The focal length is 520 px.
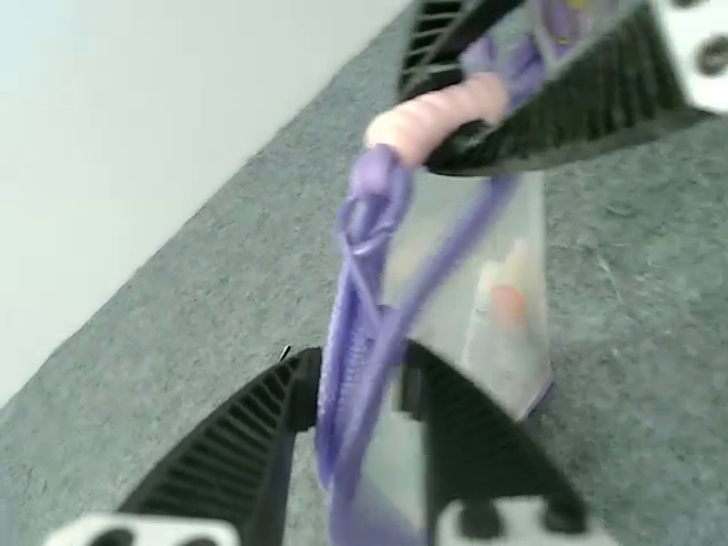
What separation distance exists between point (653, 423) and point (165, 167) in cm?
39.3

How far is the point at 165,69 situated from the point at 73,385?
0.294 metres

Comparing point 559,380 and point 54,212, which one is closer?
point 559,380

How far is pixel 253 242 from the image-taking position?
375 mm

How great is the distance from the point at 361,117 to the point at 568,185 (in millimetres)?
163

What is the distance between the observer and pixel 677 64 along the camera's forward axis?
8.2 cm

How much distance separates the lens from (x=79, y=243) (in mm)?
425

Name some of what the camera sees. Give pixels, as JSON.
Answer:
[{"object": "clear wall", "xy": [518, 330]}]

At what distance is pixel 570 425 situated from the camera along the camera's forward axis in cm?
27.0

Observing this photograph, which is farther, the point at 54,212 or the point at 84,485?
the point at 54,212

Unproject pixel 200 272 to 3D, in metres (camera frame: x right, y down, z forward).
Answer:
(-0.110, 0.003, 0.375)

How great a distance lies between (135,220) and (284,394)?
1.167 feet

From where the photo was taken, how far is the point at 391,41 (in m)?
0.433

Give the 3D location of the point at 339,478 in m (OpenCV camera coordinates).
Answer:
(-0.003, 0.052, 0.129)

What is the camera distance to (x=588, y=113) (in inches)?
3.71

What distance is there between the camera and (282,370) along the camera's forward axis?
0.120 metres

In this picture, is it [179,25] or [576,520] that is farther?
[179,25]

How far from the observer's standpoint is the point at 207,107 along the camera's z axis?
1.519 feet
